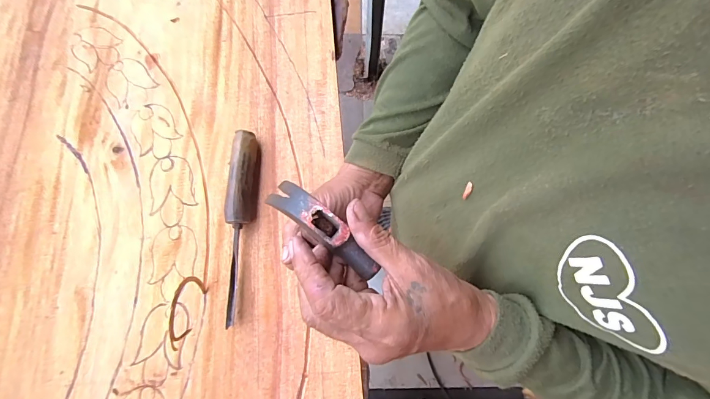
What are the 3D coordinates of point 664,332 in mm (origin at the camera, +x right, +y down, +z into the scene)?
(164, 70, 186)

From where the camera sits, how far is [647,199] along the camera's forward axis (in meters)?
0.175

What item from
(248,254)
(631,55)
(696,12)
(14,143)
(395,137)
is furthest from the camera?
(14,143)

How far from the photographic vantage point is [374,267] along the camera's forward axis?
0.860ft

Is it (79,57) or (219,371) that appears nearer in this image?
(219,371)

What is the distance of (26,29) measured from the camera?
548 millimetres

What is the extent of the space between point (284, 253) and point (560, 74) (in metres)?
0.281

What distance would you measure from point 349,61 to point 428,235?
1.440 m

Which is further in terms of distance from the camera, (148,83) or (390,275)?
(148,83)

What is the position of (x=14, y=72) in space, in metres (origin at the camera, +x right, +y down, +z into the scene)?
(-0.511, -0.191, 0.530)

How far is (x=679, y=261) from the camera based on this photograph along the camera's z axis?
0.169m

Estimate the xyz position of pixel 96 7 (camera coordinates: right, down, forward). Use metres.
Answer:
(-0.411, -0.305, 0.560)

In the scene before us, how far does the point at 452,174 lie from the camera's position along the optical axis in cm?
30.5

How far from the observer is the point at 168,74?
1.706 ft

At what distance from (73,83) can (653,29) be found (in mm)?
668

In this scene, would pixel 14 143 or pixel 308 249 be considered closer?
pixel 308 249

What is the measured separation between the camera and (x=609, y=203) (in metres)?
0.194

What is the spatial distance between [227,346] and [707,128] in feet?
1.488

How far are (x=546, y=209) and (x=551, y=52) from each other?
0.316 ft

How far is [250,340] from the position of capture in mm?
421

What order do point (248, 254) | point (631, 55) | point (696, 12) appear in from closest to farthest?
1. point (696, 12)
2. point (631, 55)
3. point (248, 254)

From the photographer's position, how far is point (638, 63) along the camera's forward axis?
0.169 meters
